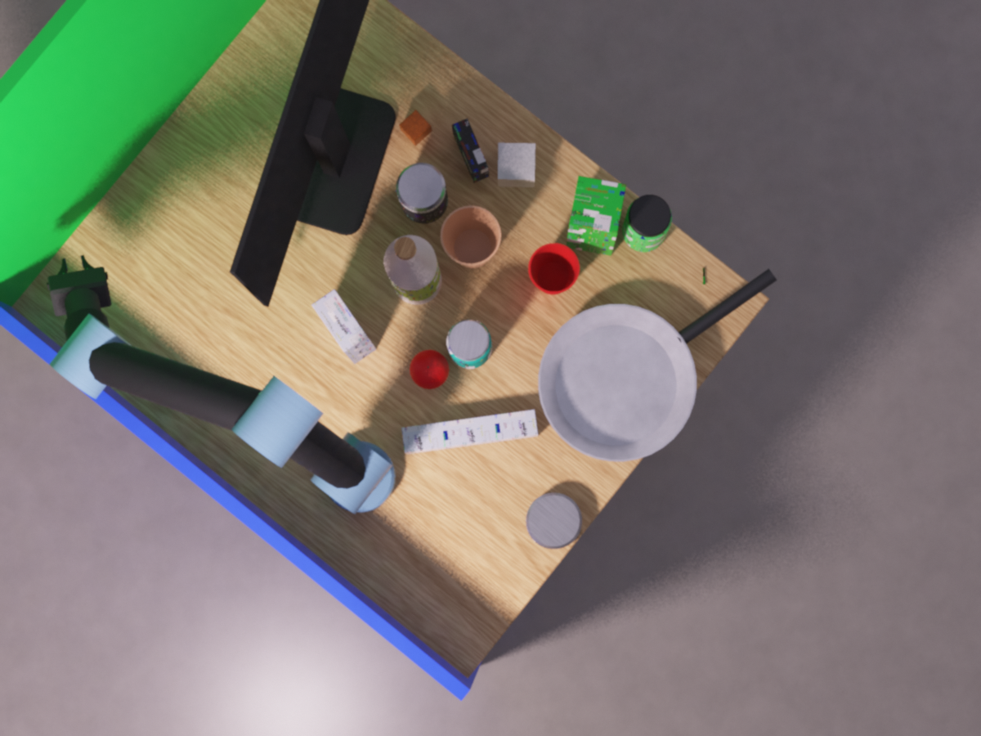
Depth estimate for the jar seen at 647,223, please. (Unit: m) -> 2.72 m
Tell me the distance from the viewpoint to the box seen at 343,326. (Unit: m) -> 2.67 m
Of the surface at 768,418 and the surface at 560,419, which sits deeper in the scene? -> The surface at 768,418
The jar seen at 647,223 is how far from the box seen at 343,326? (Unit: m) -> 0.47 m
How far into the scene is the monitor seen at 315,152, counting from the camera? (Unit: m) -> 2.70 m
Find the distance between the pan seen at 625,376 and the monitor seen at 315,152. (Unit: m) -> 0.58 m
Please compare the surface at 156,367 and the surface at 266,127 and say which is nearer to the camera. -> The surface at 156,367
